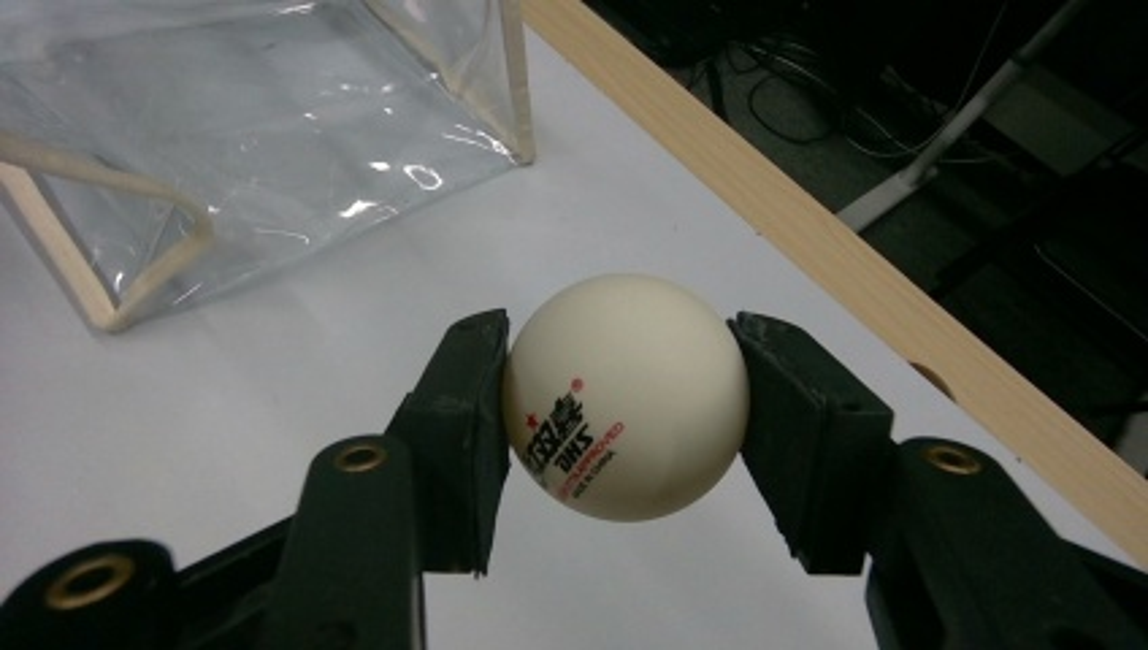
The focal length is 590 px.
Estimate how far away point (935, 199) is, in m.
1.537
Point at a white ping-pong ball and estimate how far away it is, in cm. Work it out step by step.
Pixel: (624, 380)
Opposite edges: (504, 396), (748, 396)
Span in the image = 748 - 504 = 244 px
Physical span ≈ 3.4 cm
Depth = focal length * physical span / span in the image = 590 * 3.4 / 244 = 8.2 cm
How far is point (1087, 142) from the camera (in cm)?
119.7
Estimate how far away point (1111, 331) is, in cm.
81.9
